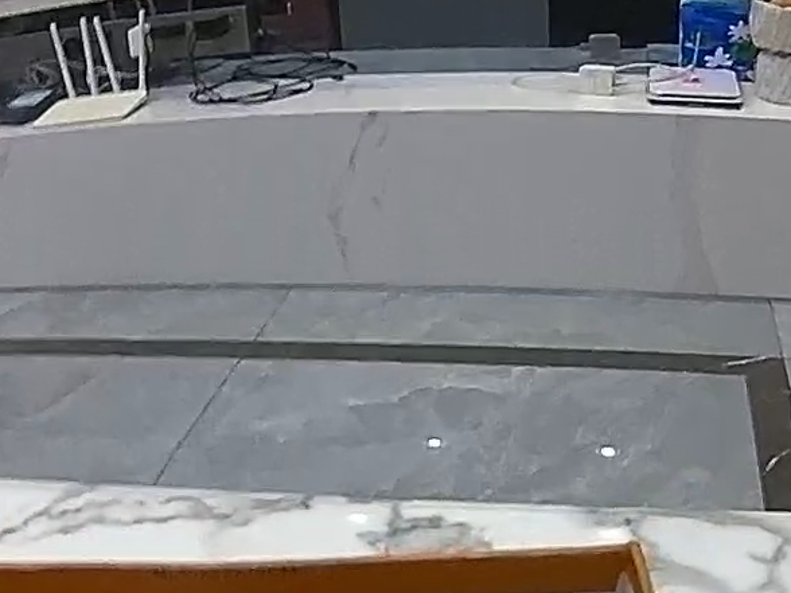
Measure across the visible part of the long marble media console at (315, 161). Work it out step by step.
True span ≈ 32.4 cm
Edge pixels: (315, 89), (315, 284)
Span in the image = 284 - 89 = 195 px
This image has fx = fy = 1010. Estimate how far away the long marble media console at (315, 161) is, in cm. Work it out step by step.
Distance = focal length · true span / span in the image = 1010 · 32.4 / 195 = 167.8 cm
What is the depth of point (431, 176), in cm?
153.2
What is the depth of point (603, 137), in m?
1.467
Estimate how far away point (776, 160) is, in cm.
144.9
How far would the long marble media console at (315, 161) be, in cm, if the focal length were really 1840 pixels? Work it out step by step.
Distance = focal length · true span / span in the image = 1840 · 32.4 / 195 = 305.7 cm
